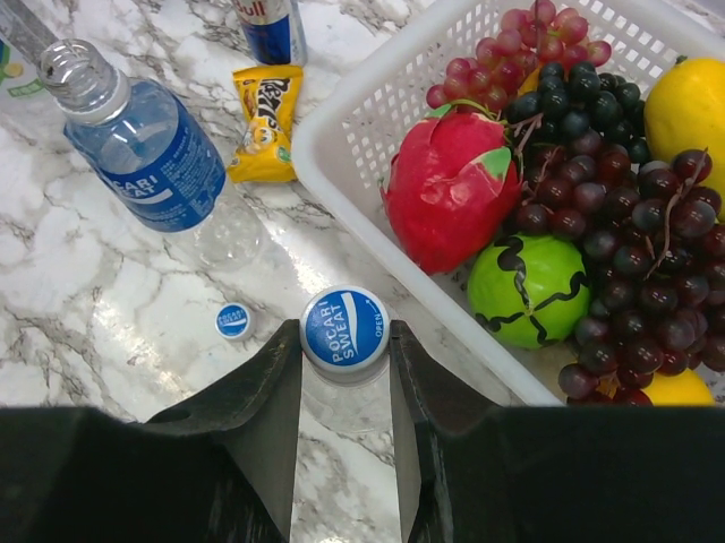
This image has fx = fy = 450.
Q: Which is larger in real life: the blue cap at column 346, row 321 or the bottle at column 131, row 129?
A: the bottle
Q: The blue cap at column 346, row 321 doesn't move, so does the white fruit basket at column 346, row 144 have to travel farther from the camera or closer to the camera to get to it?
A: closer
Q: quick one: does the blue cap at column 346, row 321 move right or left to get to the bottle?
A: left
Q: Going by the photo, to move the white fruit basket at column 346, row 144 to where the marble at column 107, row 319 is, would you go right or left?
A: left
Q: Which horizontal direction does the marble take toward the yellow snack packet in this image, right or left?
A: right
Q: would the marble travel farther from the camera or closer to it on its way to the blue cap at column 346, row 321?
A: closer
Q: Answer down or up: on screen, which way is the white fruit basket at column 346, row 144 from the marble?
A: up
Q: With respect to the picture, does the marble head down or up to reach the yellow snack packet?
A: up
